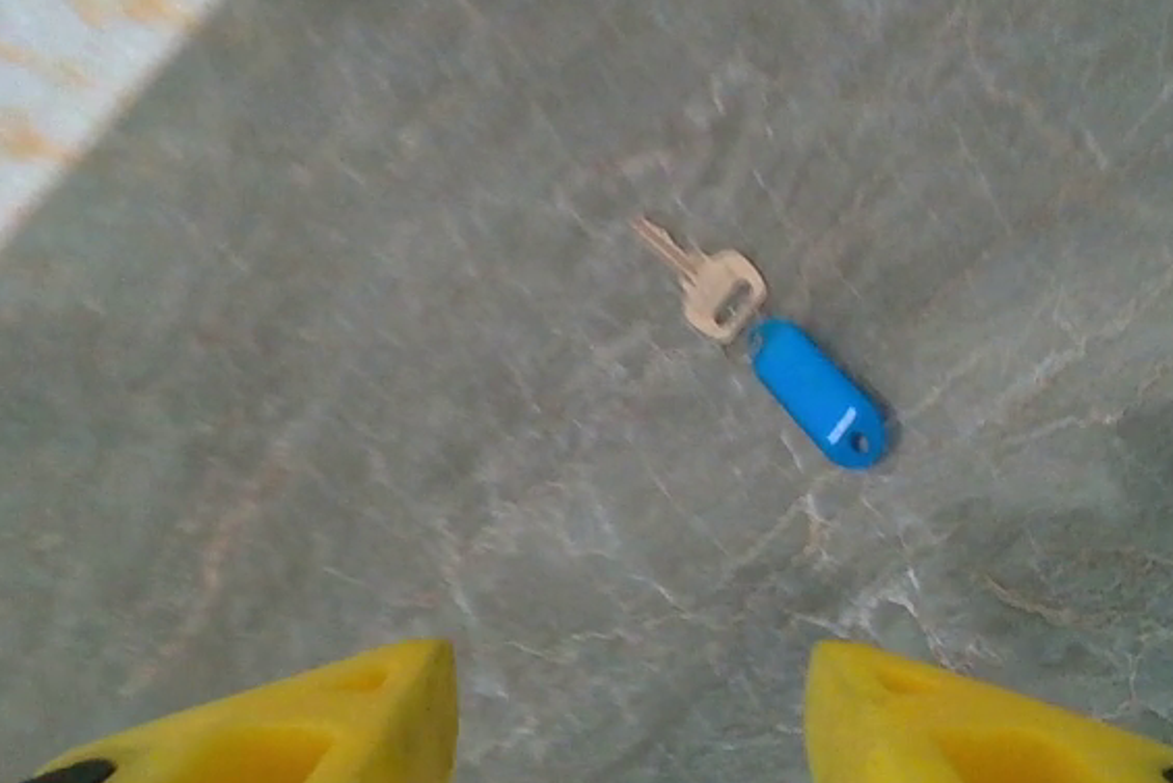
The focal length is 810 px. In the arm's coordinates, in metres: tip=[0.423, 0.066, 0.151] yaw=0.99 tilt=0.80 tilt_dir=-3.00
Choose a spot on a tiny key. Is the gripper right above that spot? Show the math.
Tiny key: at (723, 293)
Spot straight below the gripper: (932, 561)
Offset right in the picture ~ -0.056 m
Offset up in the picture ~ 0.074 m
Picture right, in the arm's axes = (cos(yaw), sin(yaw)) = (cos(0.99), sin(0.99)) = (0.549, 0.836)
Picture up, in the arm's axes = (-sin(yaw), cos(yaw)) = (-0.836, 0.549)
Move = offset right * picture right + offset up * picture up = -0.056 * (0.549, 0.836) + 0.074 * (-0.836, 0.549) = (-0.093, -0.006) m
New position = tip + move = (0.423, 0.066) + (-0.093, -0.006) = (0.330, 0.060) m
Distance to move = sqrt((-0.093)**2 + (-0.006)**2) = 0.093 m
Lined up (within 0.02 m)? 0.093 >= 0.02, so no
